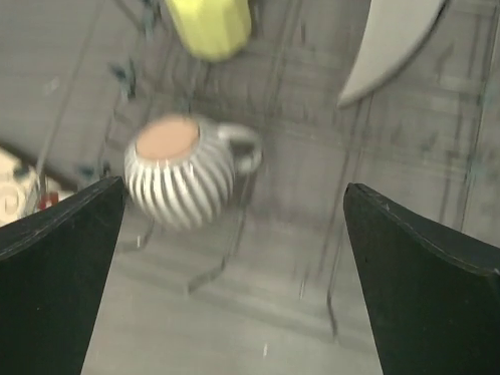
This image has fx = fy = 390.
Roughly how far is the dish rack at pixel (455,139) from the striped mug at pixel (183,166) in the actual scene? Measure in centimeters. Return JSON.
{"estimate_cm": 30.0}

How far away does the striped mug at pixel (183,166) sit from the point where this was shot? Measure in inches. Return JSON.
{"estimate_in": 13.0}

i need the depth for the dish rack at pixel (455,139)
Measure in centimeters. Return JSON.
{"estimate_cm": 42.6}

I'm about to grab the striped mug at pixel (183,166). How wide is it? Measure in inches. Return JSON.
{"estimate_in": 3.9}

